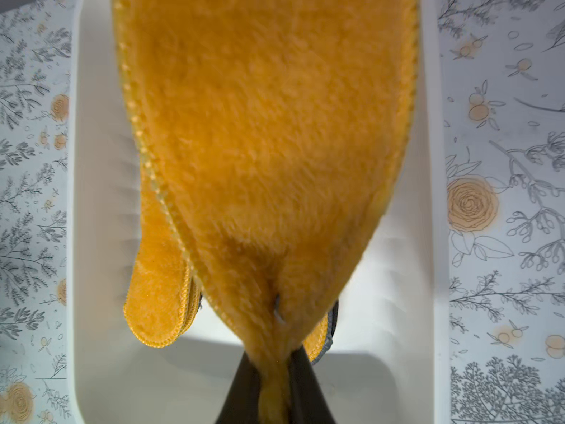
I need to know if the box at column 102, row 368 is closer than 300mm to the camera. Yes
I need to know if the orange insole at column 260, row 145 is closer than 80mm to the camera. Yes
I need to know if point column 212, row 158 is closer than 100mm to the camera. Yes
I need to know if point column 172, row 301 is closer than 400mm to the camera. Yes
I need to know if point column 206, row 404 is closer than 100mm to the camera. No
